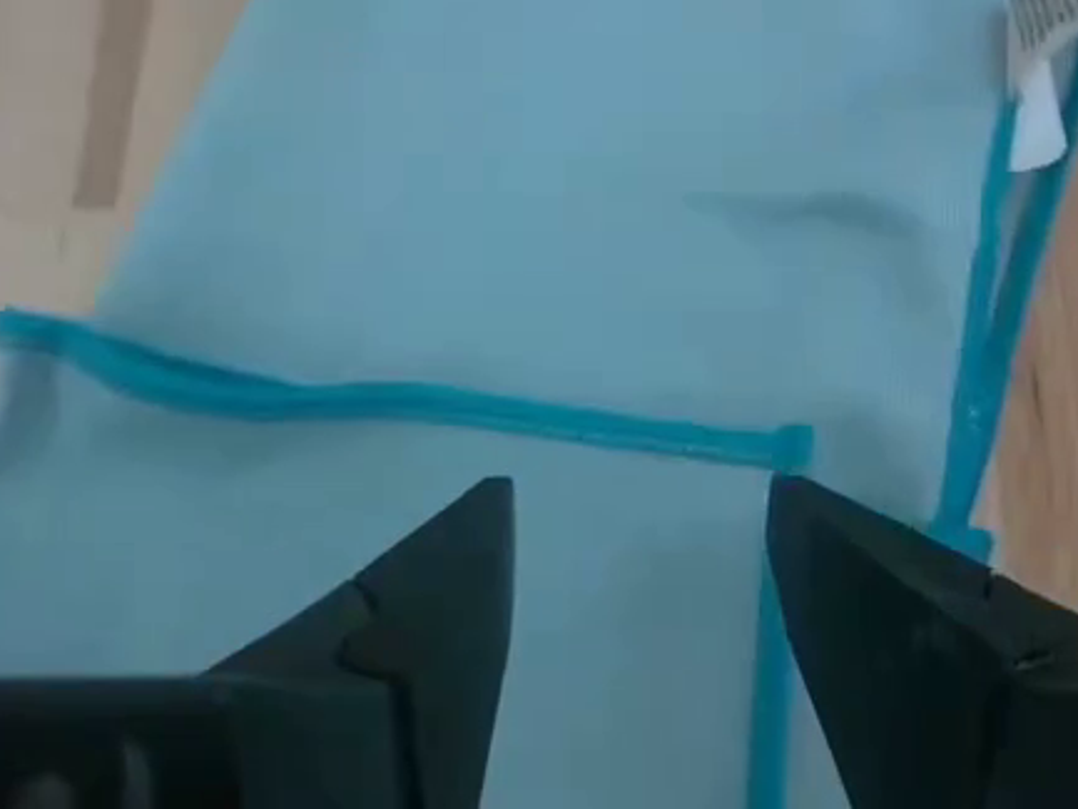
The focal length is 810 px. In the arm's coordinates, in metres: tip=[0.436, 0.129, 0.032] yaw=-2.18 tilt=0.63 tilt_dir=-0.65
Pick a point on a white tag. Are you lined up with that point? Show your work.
White tag: pixel (1041, 128)
Where the gripper would land if lowered vertically: (614, 524)
Error right in the picture: about 0.093 m
Error up in the picture: about 0.085 m
Picture right, in the arm's axes = (cos(yaw), sin(yaw)) = (cos(-2.18), sin(-2.18)) = (-0.572, -0.820)
Picture up, in the arm's axes = (-sin(yaw), cos(yaw)) = (0.820, -0.572)
Move = error right * picture right + error up * picture up = 0.093 * (-0.572, -0.820) + 0.085 * (0.820, -0.572) = (0.017, -0.125) m
Goal = tip + move = (0.436, 0.129) + (0.017, -0.125) = (0.453, 0.004) m
Length of the move = sqrt(0.017^2 + (-0.125)^2) = 0.126 m
Lined up (within 0.02 m)? 0.126 >= 0.02, so no
